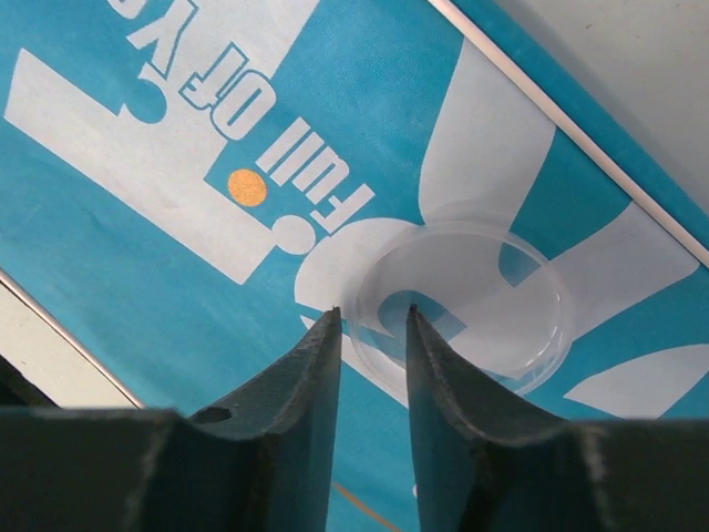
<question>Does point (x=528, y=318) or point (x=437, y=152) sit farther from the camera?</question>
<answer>point (x=528, y=318)</answer>
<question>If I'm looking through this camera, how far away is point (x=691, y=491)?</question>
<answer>3.0 cm</answer>
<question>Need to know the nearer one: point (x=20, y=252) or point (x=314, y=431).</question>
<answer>point (x=314, y=431)</answer>
